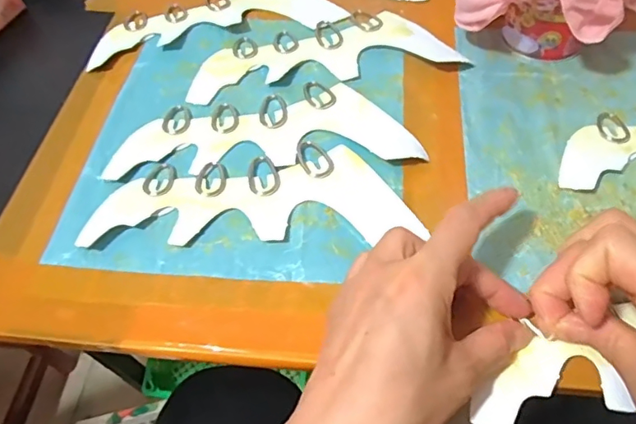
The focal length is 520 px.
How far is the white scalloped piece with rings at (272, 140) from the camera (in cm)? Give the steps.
Opposite edges: (103, 169), (424, 148)
Physical size ≈ 23.2 cm
Size in pixels = √((424 − 103)² + (169 − 148)²) = 322 px
Distance from the camera = focal length × physical size ÷ size in pixels = 520 × 23.2 ÷ 322 = 37.5 cm
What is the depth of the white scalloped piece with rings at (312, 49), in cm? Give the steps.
Opposite edges: (186, 101), (467, 58)
Physical size ≈ 23.1 cm
Size in pixels = √((467 − 186)² + (101 − 58)²) = 284 px
Distance from the camera = focal length × physical size ÷ size in pixels = 520 × 23.1 ÷ 284 = 42.3 cm
